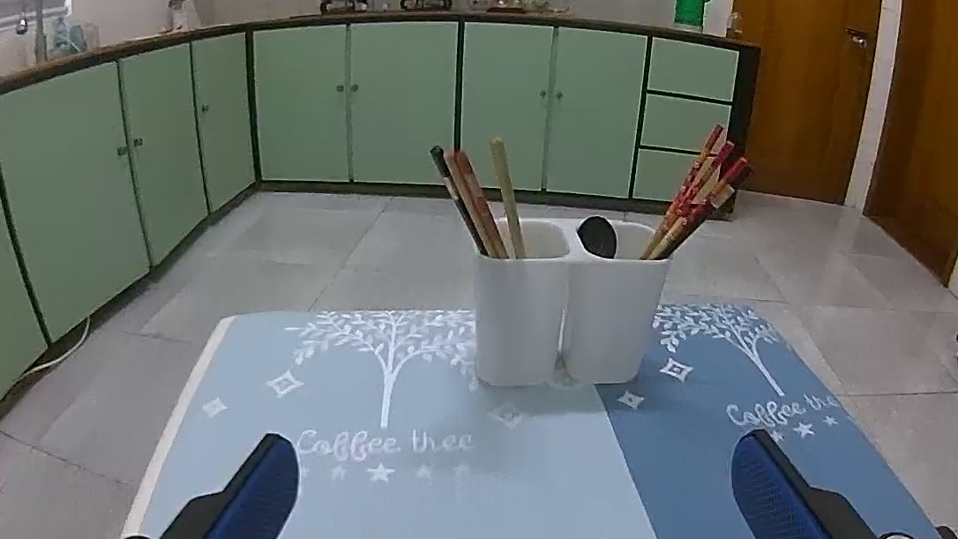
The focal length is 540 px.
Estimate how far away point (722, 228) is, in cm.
217.5
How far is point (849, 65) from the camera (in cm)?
234.0
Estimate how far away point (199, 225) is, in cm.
190.9
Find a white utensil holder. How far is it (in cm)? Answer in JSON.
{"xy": [521, 295], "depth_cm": 39.8}
